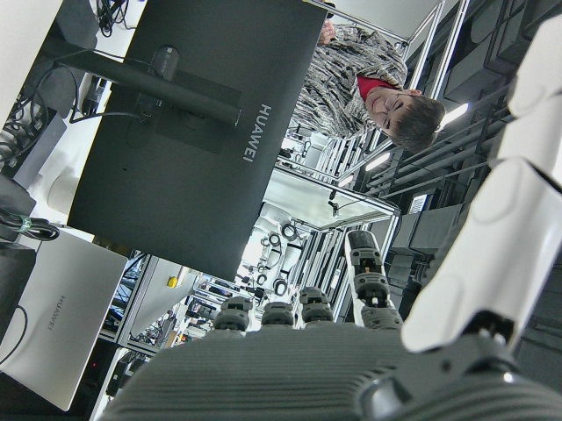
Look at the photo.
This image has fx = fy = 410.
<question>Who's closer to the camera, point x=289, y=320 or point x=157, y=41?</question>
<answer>point x=289, y=320</answer>
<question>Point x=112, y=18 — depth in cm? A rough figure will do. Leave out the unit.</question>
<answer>80</answer>
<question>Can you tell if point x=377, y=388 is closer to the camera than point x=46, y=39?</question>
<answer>Yes</answer>
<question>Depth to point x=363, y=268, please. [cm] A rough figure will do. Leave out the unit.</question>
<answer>21</answer>
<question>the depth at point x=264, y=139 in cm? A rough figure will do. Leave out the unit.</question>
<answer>73</answer>
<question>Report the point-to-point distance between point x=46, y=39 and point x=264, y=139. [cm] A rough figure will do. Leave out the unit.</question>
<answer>37</answer>
